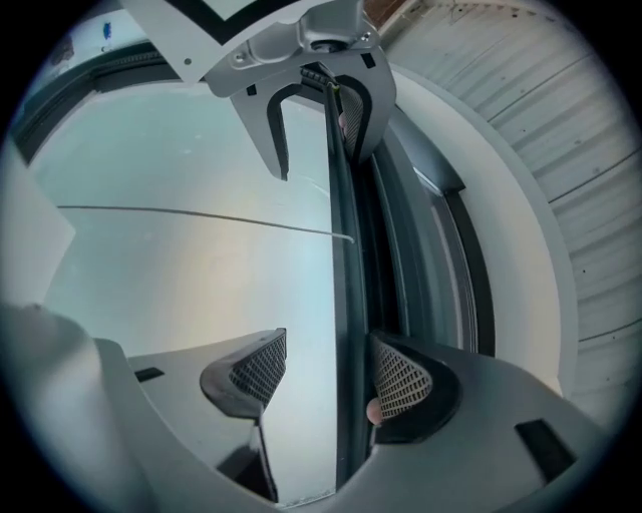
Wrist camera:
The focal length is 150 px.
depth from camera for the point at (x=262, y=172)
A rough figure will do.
18 cm
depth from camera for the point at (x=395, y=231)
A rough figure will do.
11 cm
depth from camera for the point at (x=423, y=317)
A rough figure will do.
9 cm
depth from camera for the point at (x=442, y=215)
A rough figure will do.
60 cm
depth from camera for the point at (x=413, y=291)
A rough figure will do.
10 cm
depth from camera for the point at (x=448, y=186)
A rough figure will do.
58 cm
